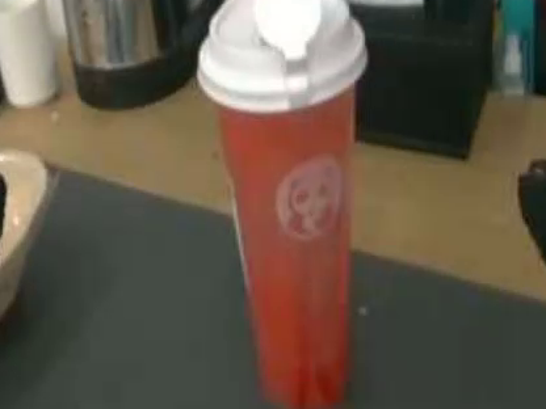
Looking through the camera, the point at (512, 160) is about 58.9cm away.
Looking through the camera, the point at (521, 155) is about 59.5cm away.
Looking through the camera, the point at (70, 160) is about 65.9cm away.
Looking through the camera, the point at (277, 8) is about 30.2cm away.
